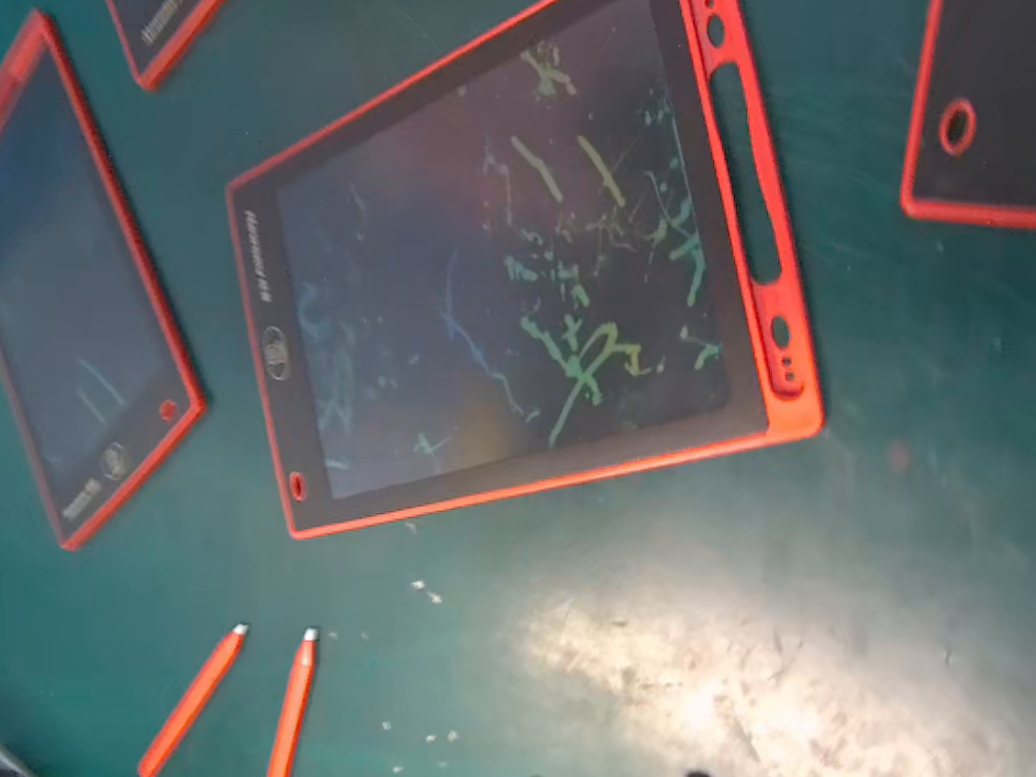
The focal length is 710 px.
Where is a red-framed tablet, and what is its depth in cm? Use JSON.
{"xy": [516, 321], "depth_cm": 24.3}
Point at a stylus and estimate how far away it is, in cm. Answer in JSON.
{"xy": [305, 656], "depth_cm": 30.0}
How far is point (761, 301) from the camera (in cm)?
20.5
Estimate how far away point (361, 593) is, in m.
0.28
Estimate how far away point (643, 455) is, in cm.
22.4
